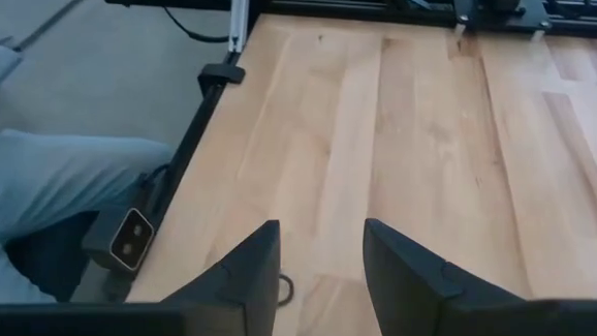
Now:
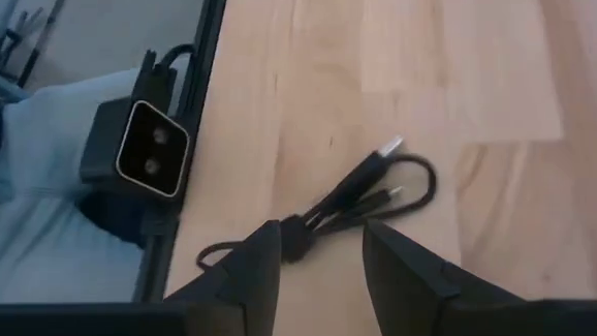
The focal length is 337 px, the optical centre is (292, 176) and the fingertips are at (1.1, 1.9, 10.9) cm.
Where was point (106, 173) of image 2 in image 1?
[102, 249]
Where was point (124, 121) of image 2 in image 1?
[120, 219]
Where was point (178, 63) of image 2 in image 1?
[157, 179]
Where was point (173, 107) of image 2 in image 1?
[146, 207]
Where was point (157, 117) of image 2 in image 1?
[139, 218]
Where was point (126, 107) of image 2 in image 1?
[125, 210]
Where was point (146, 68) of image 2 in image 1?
[138, 183]
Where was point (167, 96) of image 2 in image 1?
[145, 200]
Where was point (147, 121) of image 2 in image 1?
[133, 220]
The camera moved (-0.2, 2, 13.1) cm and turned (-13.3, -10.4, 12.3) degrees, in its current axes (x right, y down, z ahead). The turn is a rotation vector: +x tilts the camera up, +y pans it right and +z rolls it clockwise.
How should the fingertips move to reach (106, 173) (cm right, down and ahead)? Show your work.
Match in image 1: (102, 249)
Lens distortion: small
Without the rotation = (102, 249) rotated by (13.3, 10.4, -12.3) degrees = (190, 196)
Disparity in x = 190 - 106 = 84 px
Pixels from centre = 190 - 292 = -102 px
Depth = (focal length * move right - pixels from centre * move ahead) / disparity = (337 * (-0.2) - (-102) * 13.1) / 84 = (-67.4 - (-1336.2)) / 84 = 1268.8 / 84 = 15.1 cm
Right of the camera = (x - centre x) * depth / focal length = (106 - 292) * 15.1 / 337 = -8.3 cm
Down from the camera = (y - centre y) * depth / focal length = (173 - 176) * 15.1 / 337 = -0.1 cm
Offset = (right, down, depth) - fingertips = (-8.3, -0.1, 15.1) - (1.1, 1.9, 10.9) = (-9.4, -2.0, 4.2) cm
Between the fingers? no
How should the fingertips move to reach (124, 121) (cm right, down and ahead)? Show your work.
Match in image 1: (120, 219)
Lens distortion: small
Without the rotation = (120, 219) rotated by (13.3, 10.4, -12.3) degrees = (196, 167)
Disparity in x = 196 - 124 = 72 px
Pixels from centre = 196 - 292 = -96 px
Depth = (focal length * move right - pixels from centre * move ahead) / disparity = (337 * (-0.2) - (-96) * 13.1) / 72 = (-67.4 - (-1257.6)) / 72 = 1190.2 / 72 = 16.5 cm
Right of the camera = (x - centre x) * depth / focal length = (124 - 292) * 16.5 / 337 = -8.2 cm
Down from the camera = (y - centre y) * depth / focal length = (121 - 176) * 16.5 / 337 = -2.7 cm
Offset = (right, down, depth) - fingertips = (-8.2, -2.7, 16.5) - (1.1, 1.9, 10.9) = (-9.3, -4.6, 5.6) cm
Between the fingers? no
